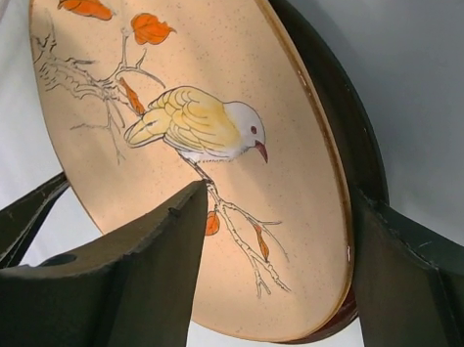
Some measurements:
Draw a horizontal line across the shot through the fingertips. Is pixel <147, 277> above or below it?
below

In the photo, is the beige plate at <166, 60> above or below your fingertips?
above

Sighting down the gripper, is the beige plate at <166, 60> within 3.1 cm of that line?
no

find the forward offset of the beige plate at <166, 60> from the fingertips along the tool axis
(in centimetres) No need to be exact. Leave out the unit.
4

